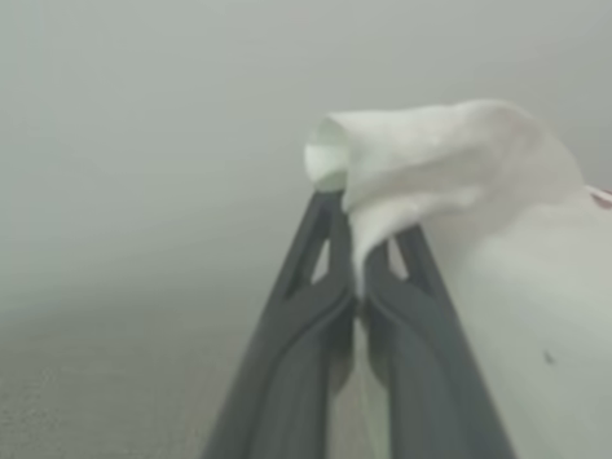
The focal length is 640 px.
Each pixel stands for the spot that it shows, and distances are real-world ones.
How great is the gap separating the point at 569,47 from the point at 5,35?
0.46 meters

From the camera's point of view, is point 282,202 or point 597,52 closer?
point 597,52

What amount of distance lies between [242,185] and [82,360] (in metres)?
0.20

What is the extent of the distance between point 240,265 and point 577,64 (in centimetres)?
37.1

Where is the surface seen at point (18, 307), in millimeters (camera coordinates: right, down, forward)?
(-288, 76, 694)

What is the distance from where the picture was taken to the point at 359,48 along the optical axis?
50.8cm

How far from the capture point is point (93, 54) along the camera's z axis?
1.723ft

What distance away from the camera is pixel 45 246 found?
647 millimetres

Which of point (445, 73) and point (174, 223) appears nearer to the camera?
point (445, 73)

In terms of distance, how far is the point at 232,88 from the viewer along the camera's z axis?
53.6 cm

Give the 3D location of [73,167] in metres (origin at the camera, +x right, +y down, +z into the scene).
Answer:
(-0.206, -0.057, 0.591)

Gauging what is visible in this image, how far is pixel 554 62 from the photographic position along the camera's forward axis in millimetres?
503

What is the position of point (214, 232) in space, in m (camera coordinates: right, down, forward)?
(-0.086, 0.001, 0.625)

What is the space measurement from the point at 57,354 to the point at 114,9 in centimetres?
26.1

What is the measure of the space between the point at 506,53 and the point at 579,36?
62 millimetres

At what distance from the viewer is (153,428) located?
409mm

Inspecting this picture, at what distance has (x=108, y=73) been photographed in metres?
0.53

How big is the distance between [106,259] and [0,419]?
24.1 cm

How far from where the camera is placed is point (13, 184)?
1.983 feet

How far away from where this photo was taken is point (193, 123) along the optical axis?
0.56 m
